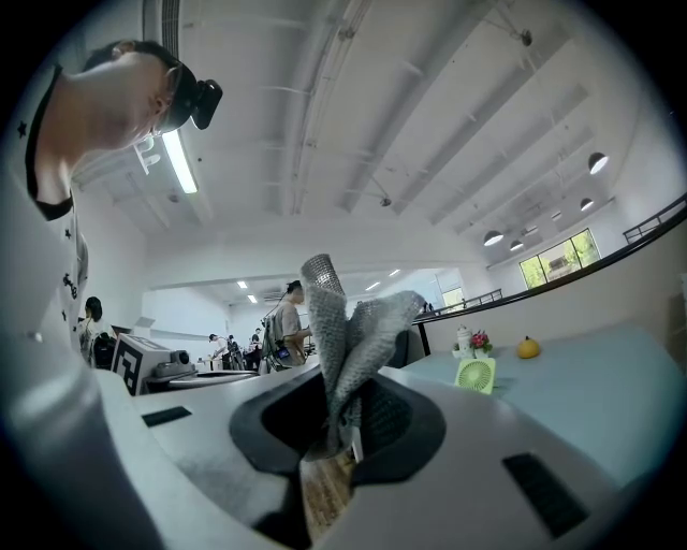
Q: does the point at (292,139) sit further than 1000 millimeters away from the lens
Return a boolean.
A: true
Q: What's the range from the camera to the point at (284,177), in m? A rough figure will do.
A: 2.07 meters
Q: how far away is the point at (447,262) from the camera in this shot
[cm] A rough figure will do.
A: 412 centimeters
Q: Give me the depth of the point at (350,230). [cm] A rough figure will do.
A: 326 centimeters
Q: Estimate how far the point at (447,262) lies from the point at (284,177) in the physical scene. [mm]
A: 4430 millimeters
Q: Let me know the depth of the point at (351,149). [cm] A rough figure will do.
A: 211 centimeters
